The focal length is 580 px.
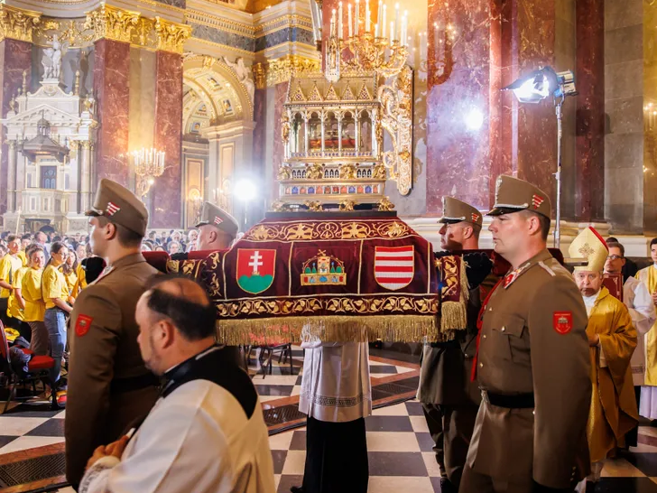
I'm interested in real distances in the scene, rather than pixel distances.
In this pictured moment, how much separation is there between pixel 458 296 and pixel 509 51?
563cm

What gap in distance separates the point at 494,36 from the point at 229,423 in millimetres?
7112

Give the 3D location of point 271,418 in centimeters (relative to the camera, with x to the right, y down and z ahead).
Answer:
(-57, 173, 589)

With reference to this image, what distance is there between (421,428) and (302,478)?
1.60 meters

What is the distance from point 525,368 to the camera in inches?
94.9

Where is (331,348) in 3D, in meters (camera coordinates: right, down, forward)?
(0.02, 0.69, 3.96)

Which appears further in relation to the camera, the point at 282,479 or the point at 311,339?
the point at 282,479

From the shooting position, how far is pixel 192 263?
2987 mm

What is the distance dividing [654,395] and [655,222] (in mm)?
4631

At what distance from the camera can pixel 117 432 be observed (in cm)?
254

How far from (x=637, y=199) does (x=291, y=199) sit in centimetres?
709

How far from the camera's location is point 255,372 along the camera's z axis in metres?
8.14

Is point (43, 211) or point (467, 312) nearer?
point (467, 312)

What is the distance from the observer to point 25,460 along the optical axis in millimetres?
4812

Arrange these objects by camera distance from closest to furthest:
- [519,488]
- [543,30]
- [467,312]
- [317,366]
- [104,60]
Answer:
[519,488] < [467,312] < [317,366] < [543,30] < [104,60]

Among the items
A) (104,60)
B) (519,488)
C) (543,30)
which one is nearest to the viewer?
(519,488)

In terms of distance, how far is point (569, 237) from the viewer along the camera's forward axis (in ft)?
25.0

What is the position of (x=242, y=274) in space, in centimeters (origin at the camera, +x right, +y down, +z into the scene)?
(-43, 14, 296)

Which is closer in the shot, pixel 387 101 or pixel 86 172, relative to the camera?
pixel 387 101

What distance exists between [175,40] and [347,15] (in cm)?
1166

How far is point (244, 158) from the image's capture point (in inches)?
915

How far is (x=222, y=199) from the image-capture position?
24422 millimetres

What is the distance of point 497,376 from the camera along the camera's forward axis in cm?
246
